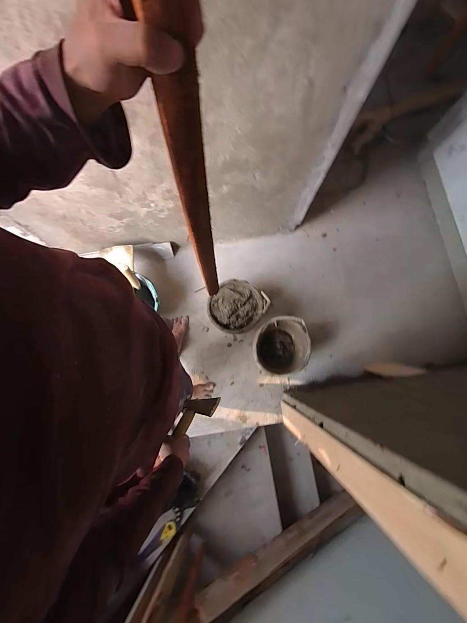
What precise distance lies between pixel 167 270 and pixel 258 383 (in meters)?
0.723

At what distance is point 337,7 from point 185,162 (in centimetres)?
53.1

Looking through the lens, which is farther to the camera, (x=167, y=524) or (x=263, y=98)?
(x=167, y=524)

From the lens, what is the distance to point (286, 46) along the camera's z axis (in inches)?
22.50

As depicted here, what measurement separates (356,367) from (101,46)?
1.373 meters

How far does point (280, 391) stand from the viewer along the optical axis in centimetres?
126.9

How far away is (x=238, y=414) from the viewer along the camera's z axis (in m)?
1.256

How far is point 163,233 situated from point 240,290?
44.5cm

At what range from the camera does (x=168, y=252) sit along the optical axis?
1359 mm

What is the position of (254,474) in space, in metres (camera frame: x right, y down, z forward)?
(0.114, 0.886, 1.466)

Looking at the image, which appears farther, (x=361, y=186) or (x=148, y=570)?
(x=361, y=186)

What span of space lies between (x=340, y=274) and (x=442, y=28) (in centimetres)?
141.8

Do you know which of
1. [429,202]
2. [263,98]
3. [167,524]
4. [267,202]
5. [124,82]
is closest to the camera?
[124,82]

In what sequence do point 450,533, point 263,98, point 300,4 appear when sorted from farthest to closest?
point 263,98
point 300,4
point 450,533

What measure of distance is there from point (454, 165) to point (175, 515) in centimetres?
217.2

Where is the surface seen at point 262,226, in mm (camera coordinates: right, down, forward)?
(143, -423, 1347)

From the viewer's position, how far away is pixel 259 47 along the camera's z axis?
0.565m

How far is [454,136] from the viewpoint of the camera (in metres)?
1.327

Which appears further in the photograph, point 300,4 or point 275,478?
point 275,478

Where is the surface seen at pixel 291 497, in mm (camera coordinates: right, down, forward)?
(326, 1035, 1501)

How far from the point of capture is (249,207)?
3.828 ft

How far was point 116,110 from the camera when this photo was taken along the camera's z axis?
0.895ft

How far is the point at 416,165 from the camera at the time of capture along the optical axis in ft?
4.952
